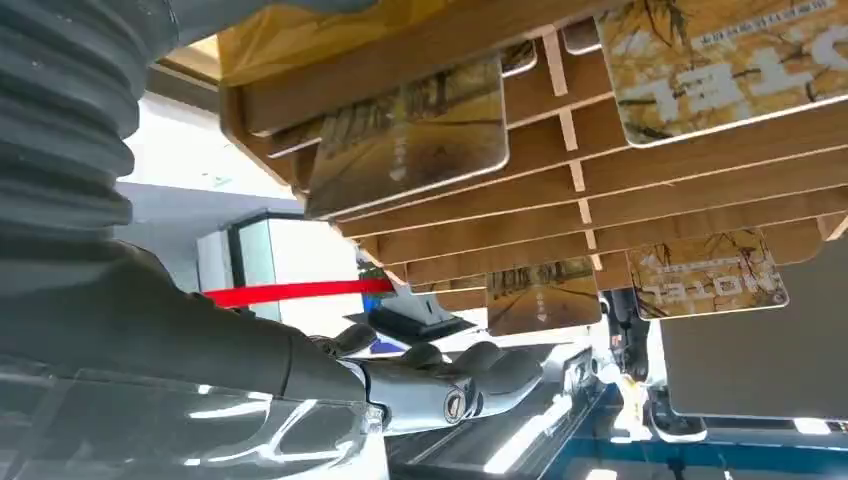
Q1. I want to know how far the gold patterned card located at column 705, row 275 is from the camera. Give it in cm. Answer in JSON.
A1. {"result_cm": 18.4}

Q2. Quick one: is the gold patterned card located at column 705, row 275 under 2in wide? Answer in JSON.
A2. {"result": true}

